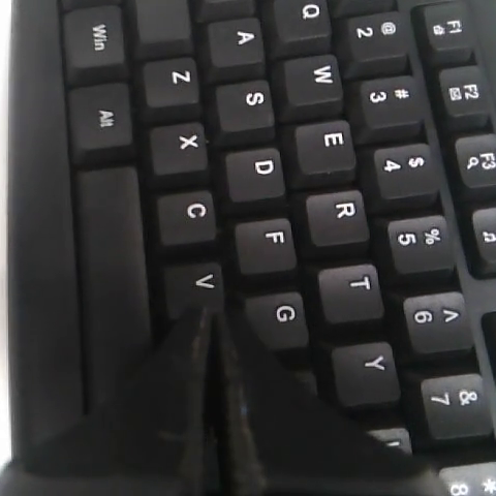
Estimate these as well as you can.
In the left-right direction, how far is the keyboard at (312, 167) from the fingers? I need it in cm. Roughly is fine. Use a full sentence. The sideways correction needed to align the end effector with the keyboard is 3 centimetres right.
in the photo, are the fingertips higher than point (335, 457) Yes.
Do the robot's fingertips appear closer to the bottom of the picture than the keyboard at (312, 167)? Yes.
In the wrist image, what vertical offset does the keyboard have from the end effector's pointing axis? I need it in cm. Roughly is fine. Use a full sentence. Aligning the fingers with the keyboard, as seen in the wrist camera, takes a vertical move of 4 centimetres up.
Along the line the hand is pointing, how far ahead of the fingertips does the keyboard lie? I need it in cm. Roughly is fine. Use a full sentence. Counting only the direction the gripper points, the keyboard is ahead of the jaw tips by 3 centimetres.
